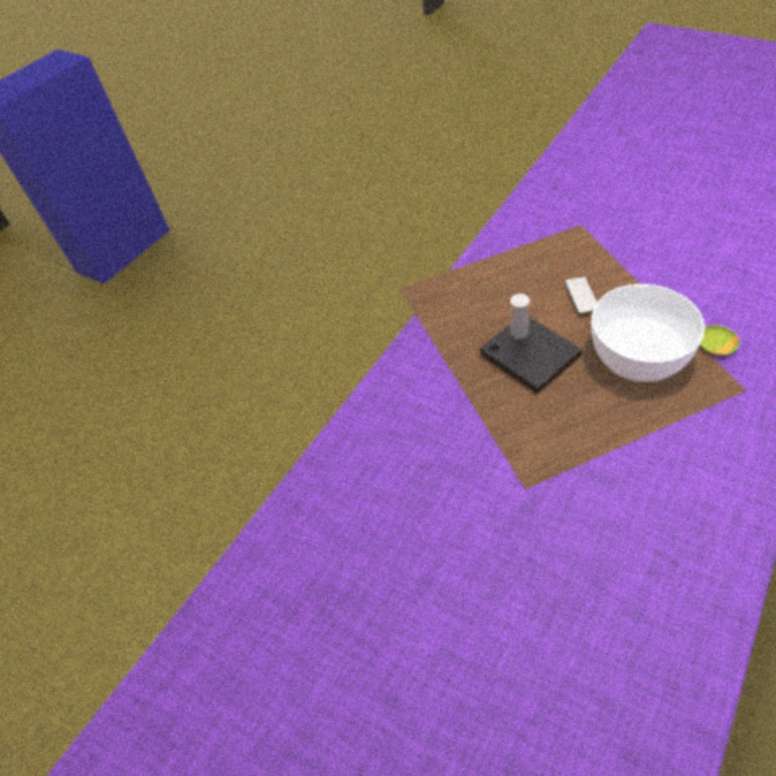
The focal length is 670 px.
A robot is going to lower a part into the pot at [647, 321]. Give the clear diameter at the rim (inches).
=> 5 in
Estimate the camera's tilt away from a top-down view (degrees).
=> 41°
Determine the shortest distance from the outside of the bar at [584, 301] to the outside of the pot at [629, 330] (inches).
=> 1 in
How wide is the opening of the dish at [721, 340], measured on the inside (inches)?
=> 2 in
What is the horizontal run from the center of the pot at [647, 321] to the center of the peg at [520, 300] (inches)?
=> 7 in
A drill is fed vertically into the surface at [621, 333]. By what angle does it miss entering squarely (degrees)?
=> 0°
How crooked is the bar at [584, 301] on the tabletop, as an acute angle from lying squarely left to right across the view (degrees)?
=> 83°
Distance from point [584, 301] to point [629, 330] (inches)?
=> 3 in
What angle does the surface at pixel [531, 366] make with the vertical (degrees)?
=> 90°
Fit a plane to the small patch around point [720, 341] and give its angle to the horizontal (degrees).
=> 1°
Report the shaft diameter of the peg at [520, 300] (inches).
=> 1 in
